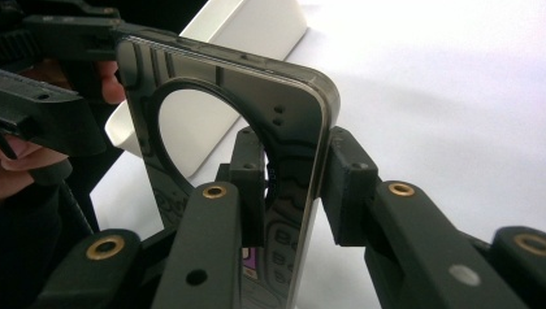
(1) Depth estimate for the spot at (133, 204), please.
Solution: 40.1 centimeters.
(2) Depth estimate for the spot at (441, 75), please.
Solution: 22.5 centimeters.
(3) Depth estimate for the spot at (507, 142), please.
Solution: 17.3 centimeters.
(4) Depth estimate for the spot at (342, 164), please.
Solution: 7.8 centimeters.
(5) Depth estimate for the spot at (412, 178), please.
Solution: 19.6 centimeters.
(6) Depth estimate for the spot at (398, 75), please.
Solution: 25.0 centimeters.
